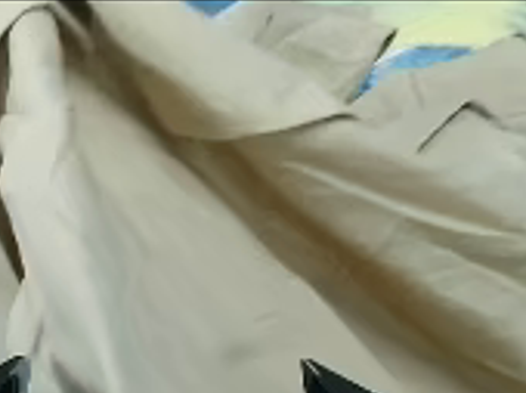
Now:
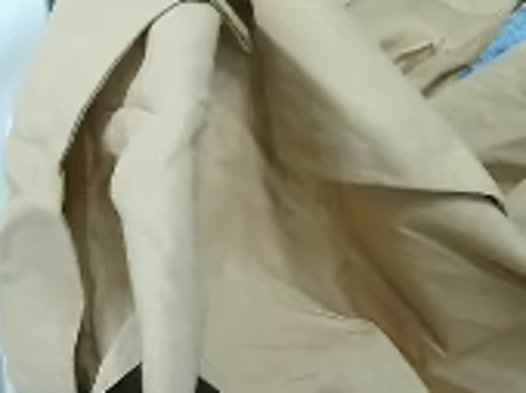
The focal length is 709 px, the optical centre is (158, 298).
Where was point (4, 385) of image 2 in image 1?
out of view
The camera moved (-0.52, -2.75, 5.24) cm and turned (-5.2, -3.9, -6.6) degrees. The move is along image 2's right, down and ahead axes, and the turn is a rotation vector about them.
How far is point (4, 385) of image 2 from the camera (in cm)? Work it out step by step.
In image 1: out of view, so can't triangulate
Depth by eye: about 50.2 cm
